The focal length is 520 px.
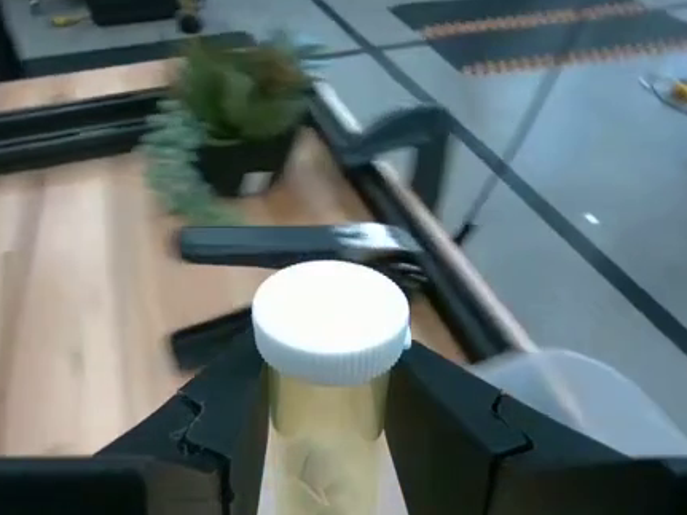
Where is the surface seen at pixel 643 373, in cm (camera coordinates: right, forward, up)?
(71.2, 132.4, -28.0)

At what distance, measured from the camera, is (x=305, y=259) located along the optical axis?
9.89 inches

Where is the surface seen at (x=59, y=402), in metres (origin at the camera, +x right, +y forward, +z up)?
(-0.146, 0.248, -0.075)

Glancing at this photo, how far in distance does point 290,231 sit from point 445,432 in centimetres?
18.7

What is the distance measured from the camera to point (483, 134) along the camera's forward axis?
2.094 meters

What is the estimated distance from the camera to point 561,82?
2.475 m

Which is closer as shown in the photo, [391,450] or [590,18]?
[391,450]

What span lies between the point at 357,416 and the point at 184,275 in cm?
25.6

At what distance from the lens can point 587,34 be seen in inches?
114.21

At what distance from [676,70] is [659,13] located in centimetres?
79.6

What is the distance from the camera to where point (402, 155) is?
0.412 meters

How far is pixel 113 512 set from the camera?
0.110ft

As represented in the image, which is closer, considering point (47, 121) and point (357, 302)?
point (357, 302)

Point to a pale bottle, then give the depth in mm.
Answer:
(327,388), 80 mm

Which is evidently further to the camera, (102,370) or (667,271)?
(667,271)

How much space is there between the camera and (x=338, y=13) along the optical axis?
9.995 feet

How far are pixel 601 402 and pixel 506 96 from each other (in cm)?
235.3

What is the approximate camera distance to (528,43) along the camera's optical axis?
2.792 metres
